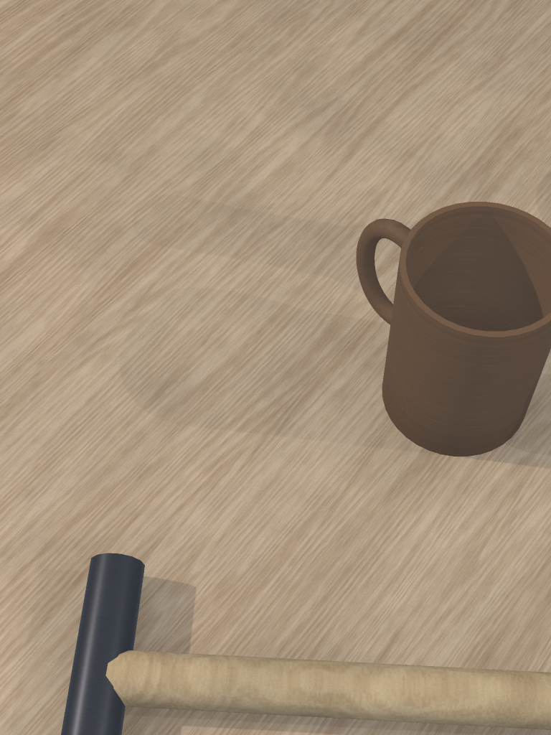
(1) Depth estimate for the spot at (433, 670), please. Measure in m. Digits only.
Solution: 0.441
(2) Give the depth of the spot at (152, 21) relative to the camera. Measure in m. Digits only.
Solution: 0.730
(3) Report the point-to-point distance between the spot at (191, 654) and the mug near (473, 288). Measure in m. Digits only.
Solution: 0.239
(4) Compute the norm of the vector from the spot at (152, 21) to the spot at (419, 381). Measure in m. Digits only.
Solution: 0.395
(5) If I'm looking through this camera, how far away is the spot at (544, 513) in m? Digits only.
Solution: 0.507
